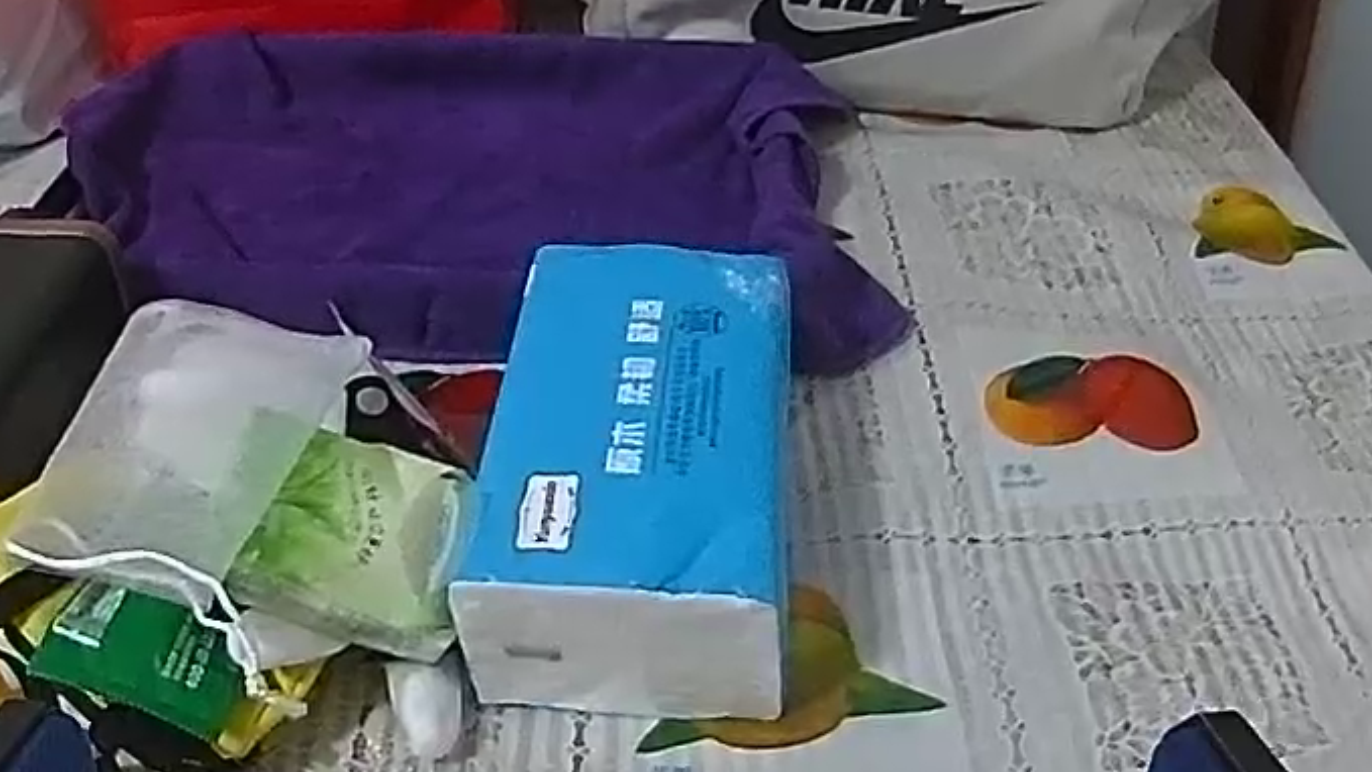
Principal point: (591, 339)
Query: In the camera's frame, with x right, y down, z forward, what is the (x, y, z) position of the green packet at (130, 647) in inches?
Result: (-5.2, 3.1, 12.3)
